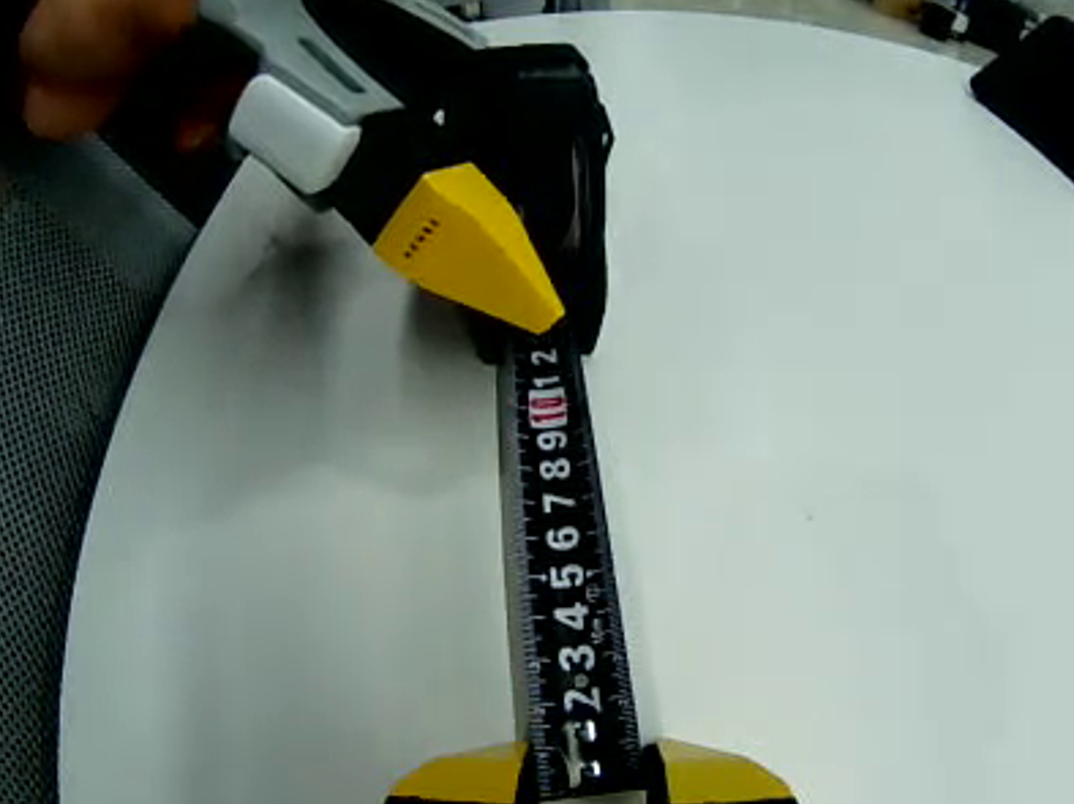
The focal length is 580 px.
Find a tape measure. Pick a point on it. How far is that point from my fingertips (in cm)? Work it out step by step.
Where the fingertips would meet: pixel (592, 738), depth ≈ 12.5 cm
Tape measure: pixel (565, 620), depth ≈ 12.8 cm
Ahead = object depth − fingertip depth = 12.8 − 12.5 = 0.3 cm
Right of the fingertips ≈ -0.6 cm
Down from the fingertips ≈ -2.9 cm
Distance = √(ahead² + right² + down²) = √(0.3² + (-0.6)² + (-2.9)²) = 3.0 cm
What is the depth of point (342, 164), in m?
0.116
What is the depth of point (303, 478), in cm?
16.4
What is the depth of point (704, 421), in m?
0.171
